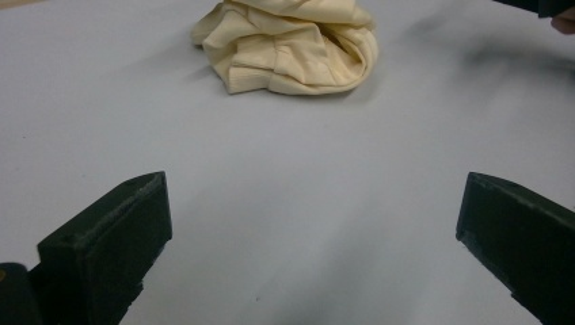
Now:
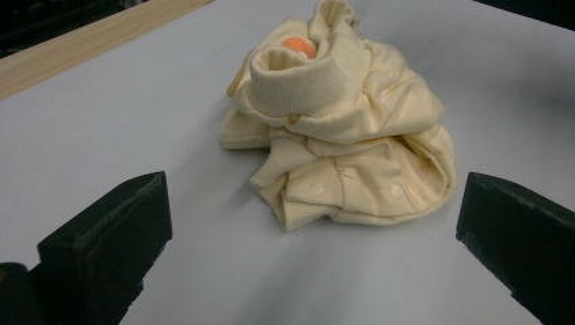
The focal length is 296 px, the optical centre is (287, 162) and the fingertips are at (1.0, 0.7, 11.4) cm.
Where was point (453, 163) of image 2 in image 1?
[373, 55]
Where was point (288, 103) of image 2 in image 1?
out of view
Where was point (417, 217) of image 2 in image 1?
[338, 91]
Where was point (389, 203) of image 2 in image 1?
[314, 73]
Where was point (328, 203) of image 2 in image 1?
[264, 66]
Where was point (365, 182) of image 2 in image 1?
[296, 56]
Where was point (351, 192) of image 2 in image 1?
[282, 59]
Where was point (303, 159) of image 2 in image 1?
[245, 27]
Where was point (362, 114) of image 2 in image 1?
out of view
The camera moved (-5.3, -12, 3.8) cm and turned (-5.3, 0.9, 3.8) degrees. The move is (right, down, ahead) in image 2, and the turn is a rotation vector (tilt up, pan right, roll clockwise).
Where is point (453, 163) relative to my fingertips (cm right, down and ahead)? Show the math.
In image 1: (373, 55)
Lens distortion: small
Corrected for the turn = (373, 55) rotated by (5.3, -0.9, -3.8) degrees = (363, 18)
Shift in y = 18 - 163 = -145 px
Pixels from centre = 18 - 162 = -144 px
Depth = (focal length * move down - pixels from centre * move ahead) / shift = (296 * (-12) - (-144) * 3.8) / (-145) = (-3552 - (-547.2)) / (-145) = -3004.8 / (-145) = 20.7 cm
Right of the camera = (x - centre x) * depth / focal length = (453 - 287) * 20.7 / 296 = 11.6 cm
Down from the camera = (y - centre y) * depth / focal length = (163 - 162) * 20.7 / 296 = 0.1 cm
Offset = (right, down, depth) - fingertips = (11.6, 0.1, 20.7) - (1.0, 0.7, 11.4) = (10.6, -0.6, 9.3) cm
Would closing now pinch that exact spot? no
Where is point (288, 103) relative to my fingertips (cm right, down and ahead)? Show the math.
In image 1: out of view, so can't triangulate
Estimated depth ≈ 15.2 cm
Right of the camera = (x - centre x) * depth / focal length = (288 - 287) * 15.2 / 296 = 0.1 cm
Down from the camera = (y - centre y) * depth / focal length = (103 - 162) * 15.2 / 296 = -3.0 cm
Offset = (right, down, depth) - fingertips = (0.1, -3.0, 15.2) - (1.0, 0.7, 11.4) = (-0.9, -3.7, 3.8) cm
Would closing now pinch that exact spot? no
